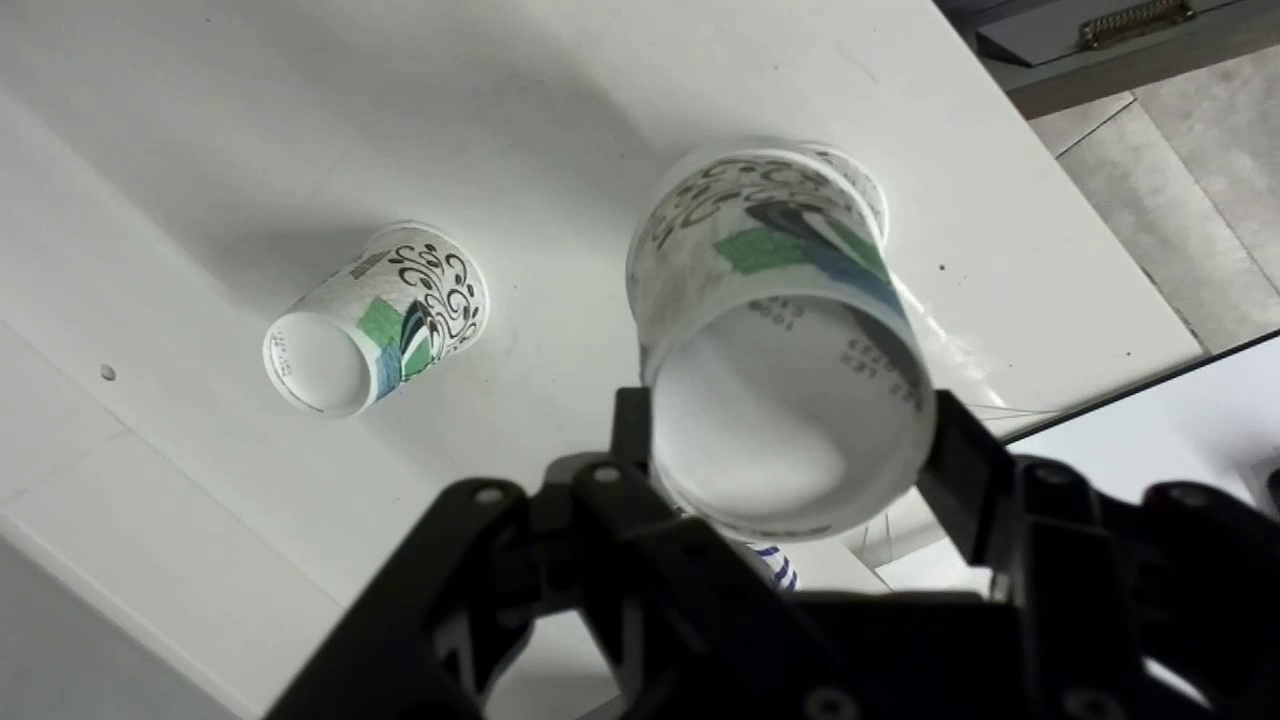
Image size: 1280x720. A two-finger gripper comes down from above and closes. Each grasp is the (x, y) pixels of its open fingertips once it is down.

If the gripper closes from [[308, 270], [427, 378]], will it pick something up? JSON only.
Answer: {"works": true}

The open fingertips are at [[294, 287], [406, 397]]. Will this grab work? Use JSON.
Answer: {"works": true}

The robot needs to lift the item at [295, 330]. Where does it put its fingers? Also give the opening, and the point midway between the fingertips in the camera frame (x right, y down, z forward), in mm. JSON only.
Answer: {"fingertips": [[292, 277], [410, 403]], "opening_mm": 88, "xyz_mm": [-155, -11, 388]}

